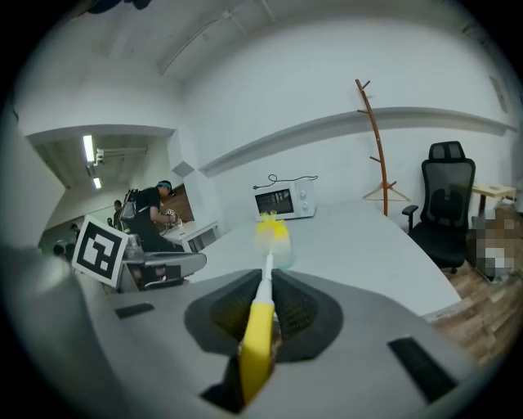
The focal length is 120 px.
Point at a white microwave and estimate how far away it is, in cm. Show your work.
Position in the image: (291, 200)
Endpoints: (255, 203), (314, 197)
Apparent span = √((314 - 255)² + (203 - 197)²) = 59 px
Physical span ≈ 40.3 cm
Distance from the camera = focal length × physical span / apparent span = 120 × 40.3 / 59 = 82.0 cm
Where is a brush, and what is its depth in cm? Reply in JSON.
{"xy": [273, 241], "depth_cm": 16.9}
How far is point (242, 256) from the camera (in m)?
0.516
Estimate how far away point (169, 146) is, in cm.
144.3
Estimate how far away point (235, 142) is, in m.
1.204
